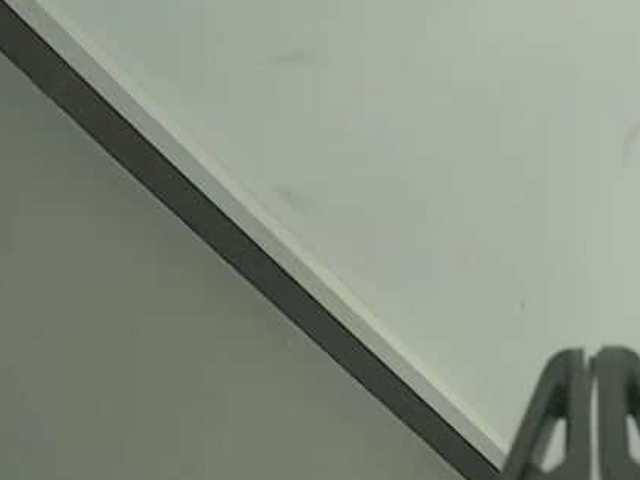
Relative to the camera, the point at column 331, row 274 sits at a depth of 28.7 in.
The point at column 491, row 440 appears at a camera distance of 29.3 in.
The point at column 339, row 360 and the point at column 350, row 116 are 10.1 in apart.
